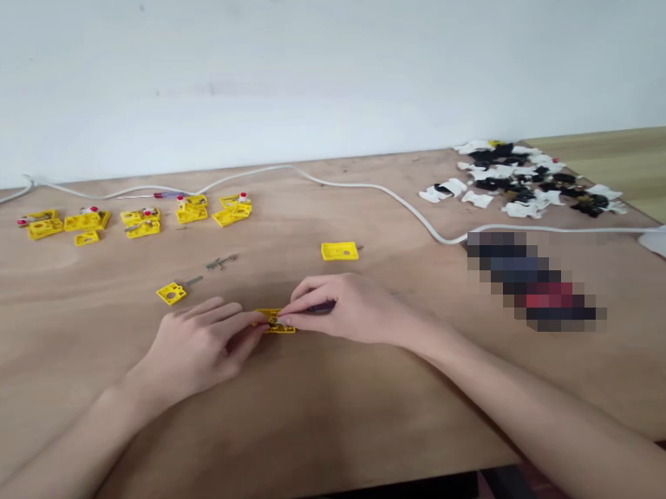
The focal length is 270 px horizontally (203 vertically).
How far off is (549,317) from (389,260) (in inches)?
7.30

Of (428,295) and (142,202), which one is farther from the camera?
(142,202)

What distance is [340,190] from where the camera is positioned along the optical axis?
1.641 ft

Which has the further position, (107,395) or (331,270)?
(331,270)

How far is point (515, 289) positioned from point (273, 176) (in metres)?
0.434

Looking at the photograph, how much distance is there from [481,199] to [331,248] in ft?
0.953

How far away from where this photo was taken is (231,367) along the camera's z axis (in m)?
0.249

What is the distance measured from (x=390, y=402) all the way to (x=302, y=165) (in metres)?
0.514

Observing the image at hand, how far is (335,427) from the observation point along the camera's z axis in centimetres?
26.0

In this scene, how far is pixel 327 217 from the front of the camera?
1.481 ft

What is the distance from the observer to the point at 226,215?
0.421 metres

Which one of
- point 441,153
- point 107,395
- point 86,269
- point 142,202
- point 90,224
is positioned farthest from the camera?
point 441,153

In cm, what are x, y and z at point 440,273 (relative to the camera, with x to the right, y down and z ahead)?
(14.1, 4.3, 40.1)

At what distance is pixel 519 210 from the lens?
493 millimetres

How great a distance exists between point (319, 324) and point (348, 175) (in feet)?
1.281

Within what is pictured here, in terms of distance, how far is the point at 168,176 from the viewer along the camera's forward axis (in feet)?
1.621

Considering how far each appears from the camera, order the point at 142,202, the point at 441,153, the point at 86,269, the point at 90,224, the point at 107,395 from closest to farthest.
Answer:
the point at 107,395 < the point at 86,269 < the point at 90,224 < the point at 142,202 < the point at 441,153

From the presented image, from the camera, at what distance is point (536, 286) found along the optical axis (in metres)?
0.370

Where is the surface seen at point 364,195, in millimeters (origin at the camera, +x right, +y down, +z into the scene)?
(53, -125, 496)

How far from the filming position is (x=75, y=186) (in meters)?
0.456

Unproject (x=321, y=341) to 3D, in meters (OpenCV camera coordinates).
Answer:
(-0.014, 0.137, 0.314)

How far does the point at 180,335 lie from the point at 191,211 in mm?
276
